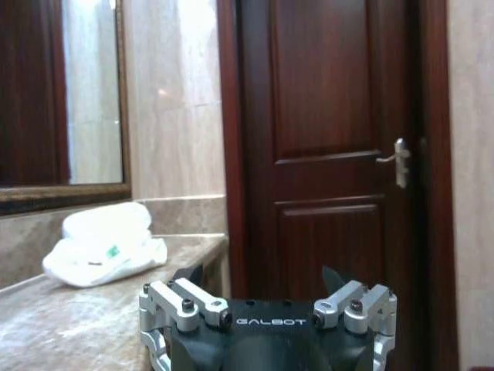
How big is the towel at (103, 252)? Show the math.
True size: about 17.4 cm
Edges: (91, 209), (111, 281)
Size in the image = sqrt((111 - 91)^2 + (281 - 209)^2) = 75 px
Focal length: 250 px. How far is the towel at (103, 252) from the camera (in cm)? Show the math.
Depth = focal length * true size / size in the image = 250 * 17.4 / 75 = 58.0 cm
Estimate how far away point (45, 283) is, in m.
0.608
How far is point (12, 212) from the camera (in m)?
0.597
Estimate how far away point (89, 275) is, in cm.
56.8
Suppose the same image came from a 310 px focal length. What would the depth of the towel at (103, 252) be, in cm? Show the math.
Depth = focal length * true size / size in the image = 310 * 17.4 / 75 = 71.9 cm
